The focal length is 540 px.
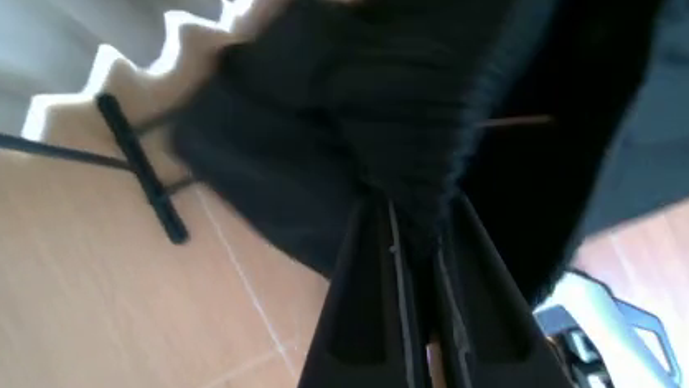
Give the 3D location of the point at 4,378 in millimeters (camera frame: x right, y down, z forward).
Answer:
(-835, 455, 1335)

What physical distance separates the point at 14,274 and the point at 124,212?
318 millimetres

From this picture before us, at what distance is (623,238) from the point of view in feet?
4.130

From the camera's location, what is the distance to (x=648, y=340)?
1050 mm

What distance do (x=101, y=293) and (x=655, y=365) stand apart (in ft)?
4.109

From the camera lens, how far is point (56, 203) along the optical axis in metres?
1.367

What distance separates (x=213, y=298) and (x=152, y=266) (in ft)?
0.555

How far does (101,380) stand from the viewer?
4.303 ft

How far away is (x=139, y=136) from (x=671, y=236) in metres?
1.312

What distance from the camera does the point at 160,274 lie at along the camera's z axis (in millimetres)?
1329

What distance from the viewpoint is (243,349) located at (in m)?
1.294

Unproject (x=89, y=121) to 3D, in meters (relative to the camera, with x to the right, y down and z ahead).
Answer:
(-0.626, -0.177, 1.372)

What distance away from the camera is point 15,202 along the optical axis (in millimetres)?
1377

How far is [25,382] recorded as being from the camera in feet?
4.358

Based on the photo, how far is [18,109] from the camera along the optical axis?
1.316m

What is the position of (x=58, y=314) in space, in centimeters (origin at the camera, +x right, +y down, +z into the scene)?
(-70.1, 29.7, 134.0)

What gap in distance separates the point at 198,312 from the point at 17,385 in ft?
1.588

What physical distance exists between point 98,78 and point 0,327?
0.659 metres
